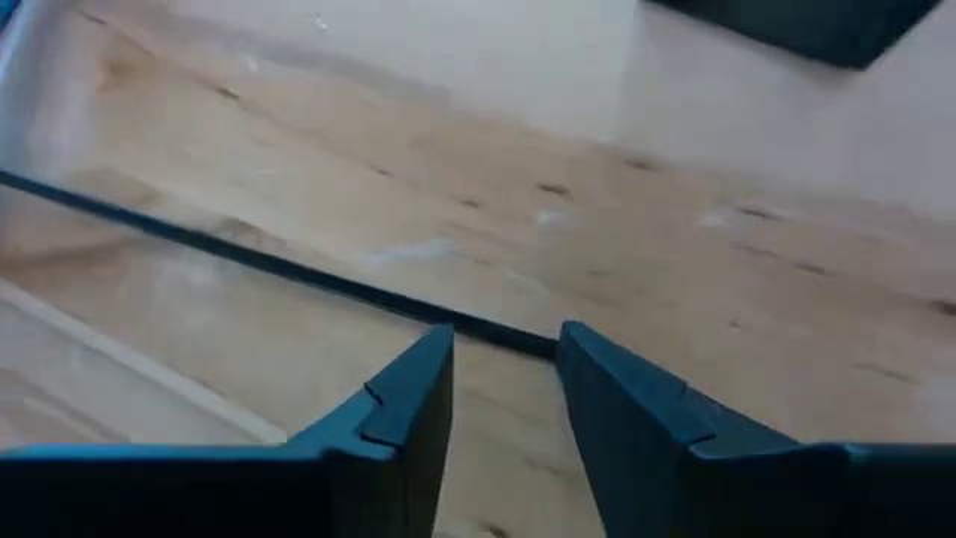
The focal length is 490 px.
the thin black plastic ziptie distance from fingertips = 1 centimetre
